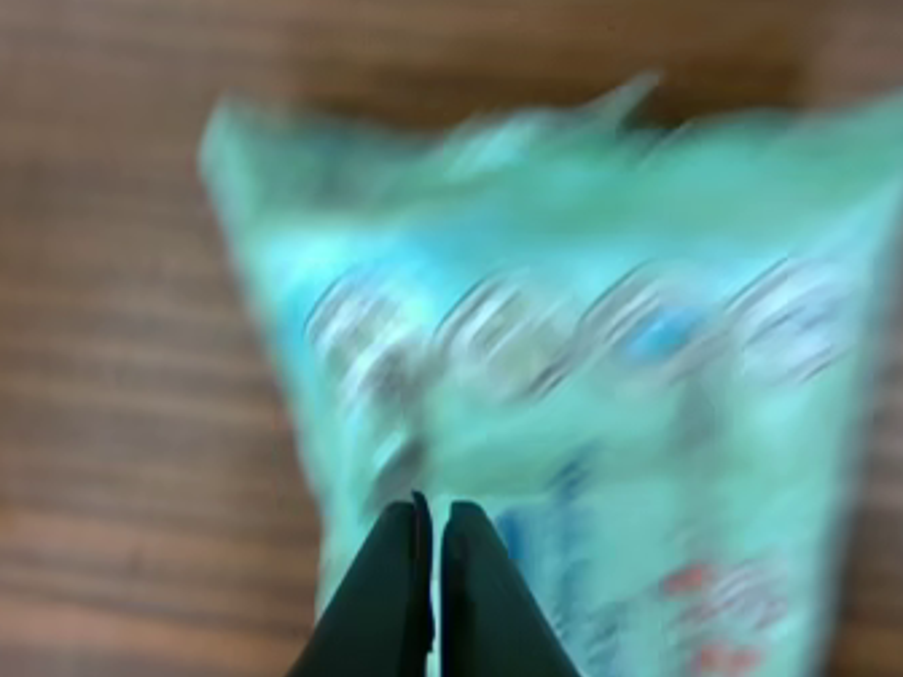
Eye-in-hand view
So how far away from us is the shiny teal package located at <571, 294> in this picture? Estimated at 108 mm.
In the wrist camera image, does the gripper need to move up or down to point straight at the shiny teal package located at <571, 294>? Nudge it up.
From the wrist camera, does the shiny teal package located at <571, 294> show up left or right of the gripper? Should be right.
